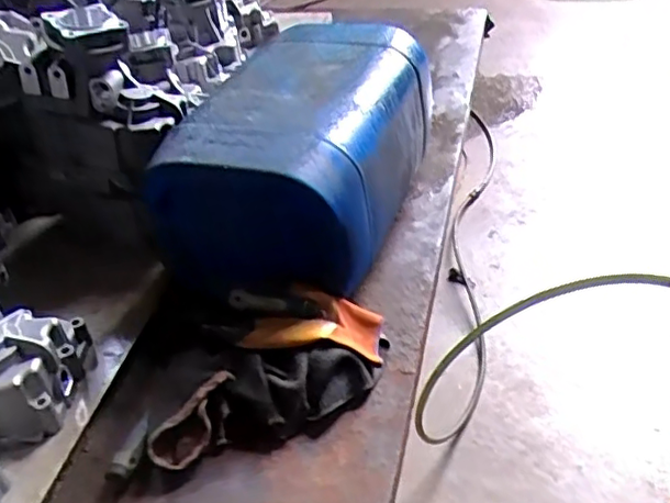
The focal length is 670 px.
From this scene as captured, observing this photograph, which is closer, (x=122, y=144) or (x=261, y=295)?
(x=261, y=295)

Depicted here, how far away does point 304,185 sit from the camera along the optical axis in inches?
29.27

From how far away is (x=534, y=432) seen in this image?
1202mm

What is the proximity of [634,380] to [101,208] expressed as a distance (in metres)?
0.992

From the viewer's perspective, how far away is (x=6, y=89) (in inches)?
33.95

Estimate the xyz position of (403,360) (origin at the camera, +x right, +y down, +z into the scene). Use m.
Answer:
(0.084, 0.133, 0.820)

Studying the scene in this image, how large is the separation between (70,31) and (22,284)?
1.313ft

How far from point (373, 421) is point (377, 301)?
0.173m

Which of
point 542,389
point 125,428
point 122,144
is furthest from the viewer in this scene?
point 542,389

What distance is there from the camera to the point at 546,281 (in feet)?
5.248

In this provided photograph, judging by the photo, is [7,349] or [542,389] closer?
[7,349]

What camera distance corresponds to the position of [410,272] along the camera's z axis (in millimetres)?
933

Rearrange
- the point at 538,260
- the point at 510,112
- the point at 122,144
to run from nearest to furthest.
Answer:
the point at 122,144 → the point at 538,260 → the point at 510,112

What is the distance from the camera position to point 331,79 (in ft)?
2.874

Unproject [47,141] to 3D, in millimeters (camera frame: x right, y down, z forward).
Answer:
(-387, -149, 908)

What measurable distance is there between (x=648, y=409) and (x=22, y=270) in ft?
3.553

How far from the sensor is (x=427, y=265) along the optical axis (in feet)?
3.122

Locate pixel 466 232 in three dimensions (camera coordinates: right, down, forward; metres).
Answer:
(0.322, -0.047, 1.652)

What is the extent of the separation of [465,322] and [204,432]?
82.4cm

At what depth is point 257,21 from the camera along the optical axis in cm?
139.2

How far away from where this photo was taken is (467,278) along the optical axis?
5.037ft

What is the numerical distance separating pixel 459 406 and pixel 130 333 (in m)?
0.684
